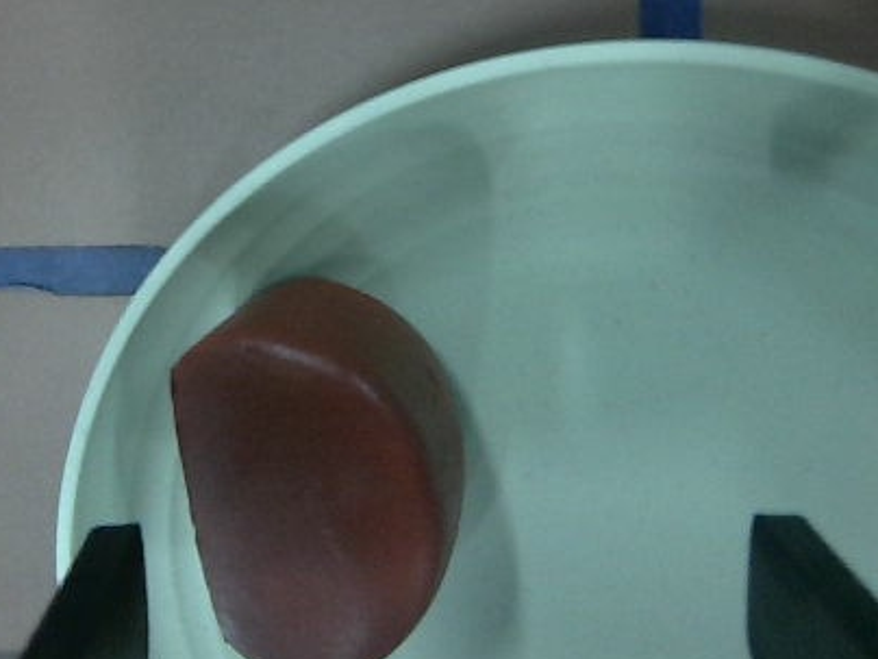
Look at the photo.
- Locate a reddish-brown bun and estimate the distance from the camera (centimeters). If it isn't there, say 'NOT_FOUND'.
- x=314, y=501, 15.4 centimetres
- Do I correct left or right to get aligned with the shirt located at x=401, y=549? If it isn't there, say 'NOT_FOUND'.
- NOT_FOUND
